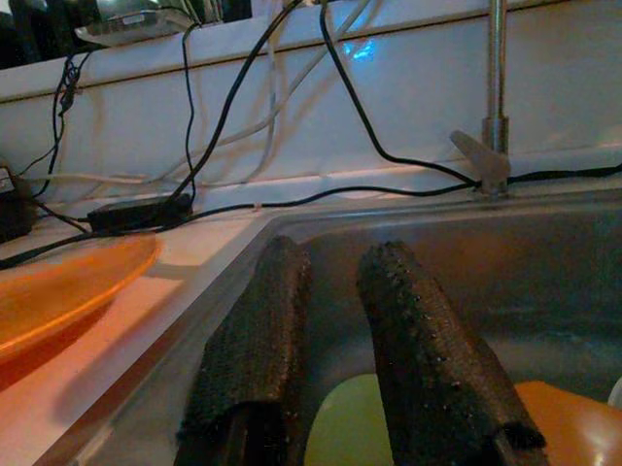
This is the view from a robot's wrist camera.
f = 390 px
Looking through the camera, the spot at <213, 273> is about 357 mm away.
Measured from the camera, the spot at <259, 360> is 61 mm away.
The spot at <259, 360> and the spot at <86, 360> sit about 222 mm from each other.
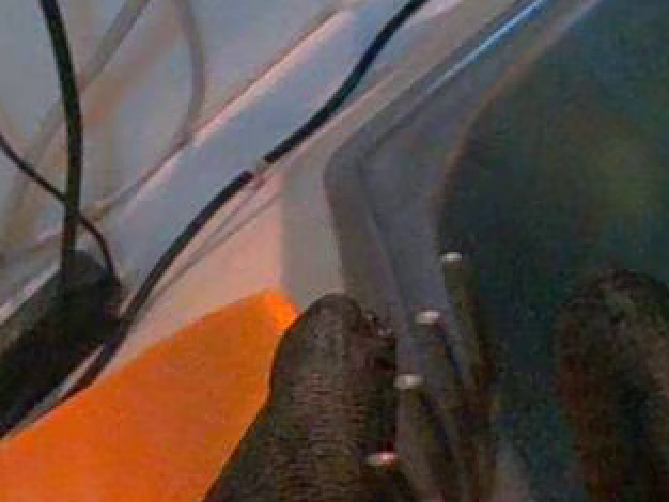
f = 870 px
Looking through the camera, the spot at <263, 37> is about 450 mm away.
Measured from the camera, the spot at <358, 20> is 448 mm away.
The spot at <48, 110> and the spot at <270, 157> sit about 111 mm from each other.
